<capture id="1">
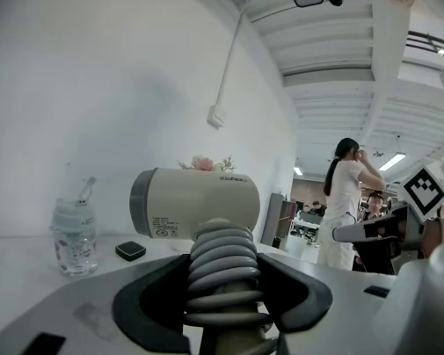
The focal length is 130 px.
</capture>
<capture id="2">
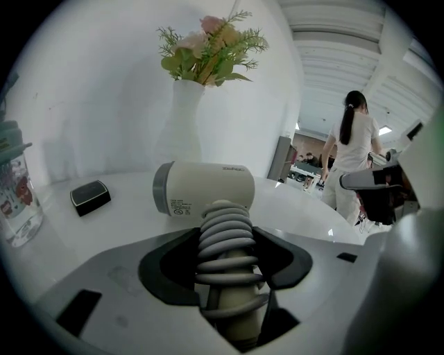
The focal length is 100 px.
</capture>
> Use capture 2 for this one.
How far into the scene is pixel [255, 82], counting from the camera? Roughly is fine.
Close to 17 inches.
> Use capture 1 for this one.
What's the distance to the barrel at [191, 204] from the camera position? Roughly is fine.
Around 4 inches.
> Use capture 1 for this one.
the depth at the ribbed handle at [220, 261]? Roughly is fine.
Roughly 3 inches.
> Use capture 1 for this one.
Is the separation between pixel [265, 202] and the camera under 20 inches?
No.
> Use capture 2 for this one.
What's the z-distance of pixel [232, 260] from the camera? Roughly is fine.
Roughly 3 inches from the viewpoint.
